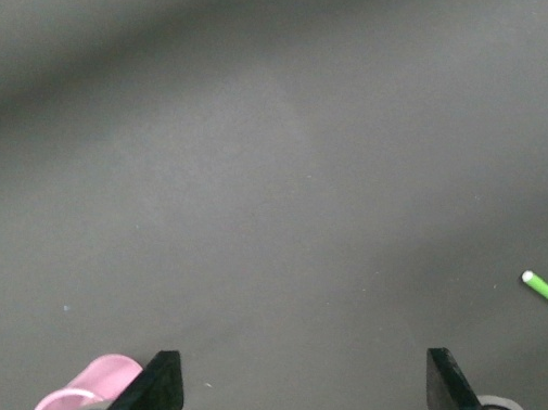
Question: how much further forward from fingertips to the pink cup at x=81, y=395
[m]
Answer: 0.299

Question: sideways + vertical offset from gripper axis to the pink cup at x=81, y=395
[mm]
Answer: 277 left / 169 down

